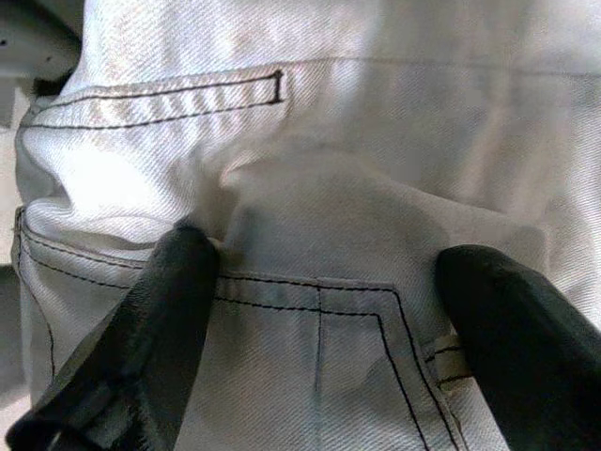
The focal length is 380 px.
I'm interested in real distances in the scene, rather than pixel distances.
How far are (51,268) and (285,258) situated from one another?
0.06 meters

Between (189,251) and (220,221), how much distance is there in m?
0.02

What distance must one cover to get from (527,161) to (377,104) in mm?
51

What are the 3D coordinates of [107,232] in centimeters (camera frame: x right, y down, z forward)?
(-5.2, 0.3, 10.3)

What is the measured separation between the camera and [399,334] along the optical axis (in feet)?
0.29

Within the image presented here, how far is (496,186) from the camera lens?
114 millimetres

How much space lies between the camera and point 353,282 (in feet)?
0.30

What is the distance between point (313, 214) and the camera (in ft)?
0.31

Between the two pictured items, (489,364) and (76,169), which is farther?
(76,169)

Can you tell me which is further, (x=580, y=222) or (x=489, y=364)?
(x=580, y=222)

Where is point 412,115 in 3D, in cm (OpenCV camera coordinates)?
(3.2, -3.0, 10.8)

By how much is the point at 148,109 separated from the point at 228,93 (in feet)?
0.06

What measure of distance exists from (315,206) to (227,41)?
4.4 centimetres

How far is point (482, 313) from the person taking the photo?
0.264ft

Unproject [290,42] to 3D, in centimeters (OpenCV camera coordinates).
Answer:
(-0.2, -4.5, 9.6)

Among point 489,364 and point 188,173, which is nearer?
point 489,364

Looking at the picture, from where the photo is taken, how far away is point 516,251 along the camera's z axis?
4.28 inches

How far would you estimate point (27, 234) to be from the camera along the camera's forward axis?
0.10 m

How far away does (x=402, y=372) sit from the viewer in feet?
0.29

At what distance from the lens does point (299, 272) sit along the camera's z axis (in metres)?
0.09

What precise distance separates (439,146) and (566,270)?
2.03 inches
